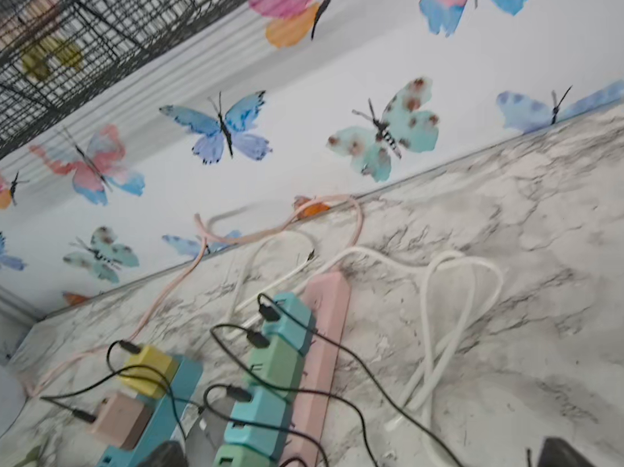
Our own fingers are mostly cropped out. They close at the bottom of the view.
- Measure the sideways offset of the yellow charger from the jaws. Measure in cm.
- 21.4 cm left to line up with the yellow charger.
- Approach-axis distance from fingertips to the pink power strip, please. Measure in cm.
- 26.9 cm or so.
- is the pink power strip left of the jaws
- yes
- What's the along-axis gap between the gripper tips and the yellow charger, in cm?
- Looks like 24.5 cm.
